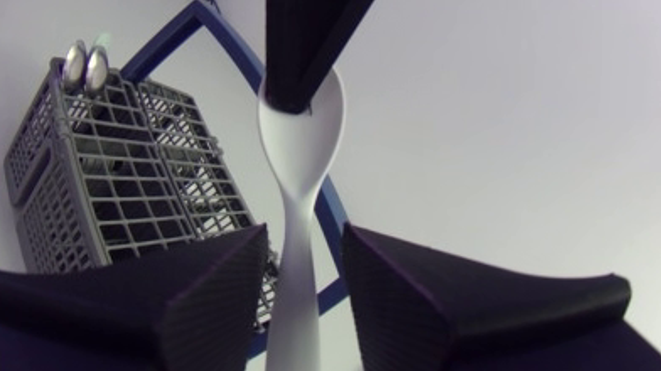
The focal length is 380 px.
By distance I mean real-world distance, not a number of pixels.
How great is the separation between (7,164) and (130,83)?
13.4 centimetres

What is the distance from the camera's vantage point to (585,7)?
1.874 ft

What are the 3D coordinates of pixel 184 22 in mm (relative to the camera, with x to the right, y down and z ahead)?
(-101, -111, 235)

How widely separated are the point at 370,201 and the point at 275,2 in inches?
26.79

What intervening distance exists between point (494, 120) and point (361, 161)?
27.5 centimetres

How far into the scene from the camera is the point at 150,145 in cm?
24.2

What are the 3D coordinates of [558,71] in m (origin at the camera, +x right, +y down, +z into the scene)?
(0.435, -0.198, 0.609)

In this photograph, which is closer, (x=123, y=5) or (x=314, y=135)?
(x=314, y=135)

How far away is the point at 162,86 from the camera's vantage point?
0.291 metres

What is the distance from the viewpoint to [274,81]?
110 millimetres

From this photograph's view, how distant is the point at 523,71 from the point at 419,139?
24.4 centimetres

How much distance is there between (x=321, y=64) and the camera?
0.105 meters

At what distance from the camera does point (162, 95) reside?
0.943 ft

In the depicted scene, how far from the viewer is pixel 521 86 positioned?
0.641 metres

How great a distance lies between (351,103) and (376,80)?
71mm

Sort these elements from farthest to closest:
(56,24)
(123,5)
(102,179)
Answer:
1. (123,5)
2. (56,24)
3. (102,179)

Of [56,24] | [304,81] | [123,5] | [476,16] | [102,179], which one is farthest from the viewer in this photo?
[476,16]

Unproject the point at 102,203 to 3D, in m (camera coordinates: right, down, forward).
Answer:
(-0.127, 0.014, 0.188)

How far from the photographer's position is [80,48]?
7.44 inches

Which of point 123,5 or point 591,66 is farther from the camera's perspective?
point 591,66

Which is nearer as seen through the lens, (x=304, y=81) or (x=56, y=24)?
(x=304, y=81)

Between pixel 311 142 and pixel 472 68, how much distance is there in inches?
25.86

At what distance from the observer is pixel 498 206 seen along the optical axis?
0.669m
